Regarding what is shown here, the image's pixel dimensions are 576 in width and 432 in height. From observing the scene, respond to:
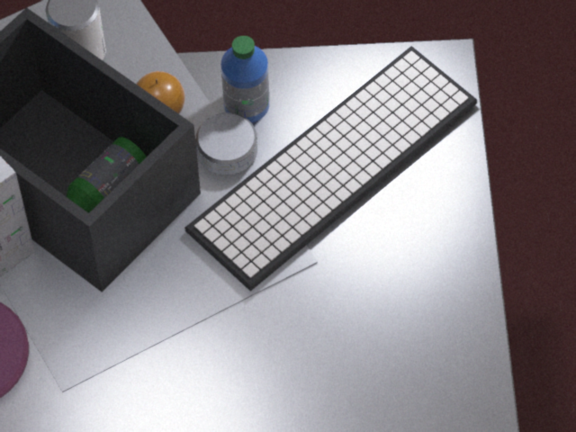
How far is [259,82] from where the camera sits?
9.197ft

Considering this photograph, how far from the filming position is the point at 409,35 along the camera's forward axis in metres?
3.716

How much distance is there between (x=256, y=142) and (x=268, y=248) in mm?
162

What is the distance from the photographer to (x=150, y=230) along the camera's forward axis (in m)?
2.748

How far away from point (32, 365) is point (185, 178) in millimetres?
320

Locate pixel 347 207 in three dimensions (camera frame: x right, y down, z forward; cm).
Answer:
(8.1, -1.2, 278.4)

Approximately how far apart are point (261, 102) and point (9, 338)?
484mm

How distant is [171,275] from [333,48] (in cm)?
43.4

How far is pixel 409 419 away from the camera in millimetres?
2633

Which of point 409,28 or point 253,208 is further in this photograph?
point 409,28

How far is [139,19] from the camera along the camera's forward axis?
9.740 ft

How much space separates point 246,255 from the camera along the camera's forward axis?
107.95 inches

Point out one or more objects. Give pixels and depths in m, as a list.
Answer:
- can (226, 143): 2.813 m

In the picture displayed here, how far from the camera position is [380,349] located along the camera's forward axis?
2687 millimetres

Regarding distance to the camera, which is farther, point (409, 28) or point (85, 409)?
point (409, 28)

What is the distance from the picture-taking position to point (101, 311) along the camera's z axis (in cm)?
271.9

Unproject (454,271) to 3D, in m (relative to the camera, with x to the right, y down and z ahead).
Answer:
(0.223, 0.074, 2.746)

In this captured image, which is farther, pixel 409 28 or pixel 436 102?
pixel 409 28
